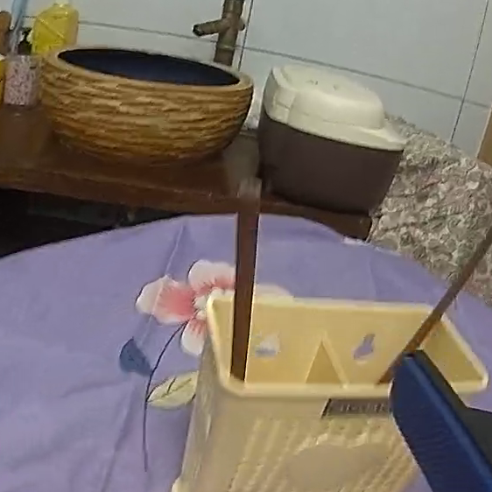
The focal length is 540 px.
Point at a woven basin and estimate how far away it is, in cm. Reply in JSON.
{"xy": [115, 103], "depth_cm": 79.4}
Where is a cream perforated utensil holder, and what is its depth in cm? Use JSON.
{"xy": [296, 459], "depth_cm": 24.0}
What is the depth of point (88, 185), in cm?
80.3
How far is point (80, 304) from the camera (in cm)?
49.4
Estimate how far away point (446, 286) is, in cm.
63.6
